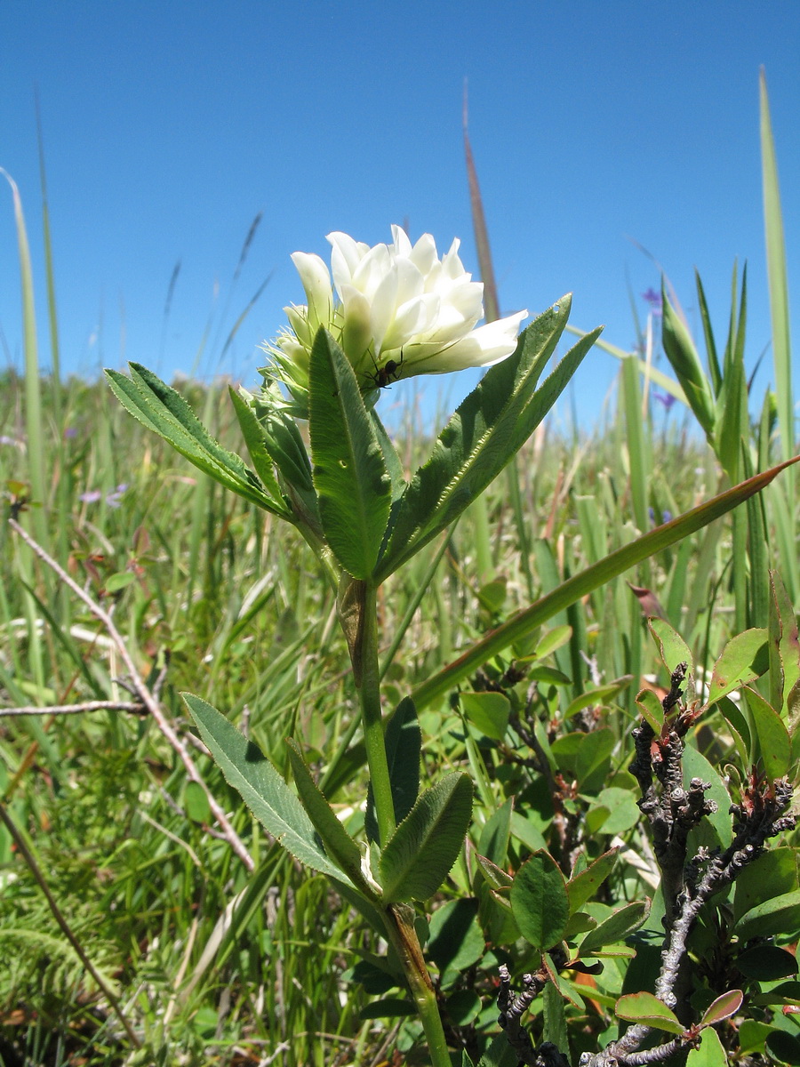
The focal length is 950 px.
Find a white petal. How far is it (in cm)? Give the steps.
Pixel: (315, 288)
Edge pixels: (306, 252), (324, 325)
Size in pixels = √((324 − 306)² + (325 − 252)²) = 75 px
True size ≈ 1.1 cm
Depth = focal length × true size ÷ size in pixels = 950 × 1.1 ÷ 75 = 13.9 cm
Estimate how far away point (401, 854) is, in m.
0.121
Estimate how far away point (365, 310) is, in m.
0.133
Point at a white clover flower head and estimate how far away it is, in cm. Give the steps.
Pixel: (390, 314)
Edge pixels: (288, 314), (524, 311)
Size in pixels = √((524 − 288)² + (314 − 311)²) = 236 px
True size ≈ 3.4 cm
Depth = focal length × true size ÷ size in pixels = 950 × 3.4 ÷ 236 = 13.7 cm
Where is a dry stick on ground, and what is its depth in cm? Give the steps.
Pixel: (140, 692)
Edge pixels: (15, 518), (252, 868)
Size in pixels = √((252 − 15)² + (868 − 518)²) = 423 px
True size ≈ 10.8 cm
Depth = focal length × true size ÷ size in pixels = 950 × 10.8 ÷ 423 = 24.3 cm
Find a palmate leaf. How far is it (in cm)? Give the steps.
Pixel: (482, 437)
Edge pixels: (375, 577), (570, 298)
Size in pixels = √((570 − 375)² + (577 − 298)²) = 340 px
True size ≈ 4.5 cm
Depth = focal length × true size ÷ size in pixels = 950 × 4.5 ÷ 340 = 12.6 cm
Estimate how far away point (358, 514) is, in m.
0.122
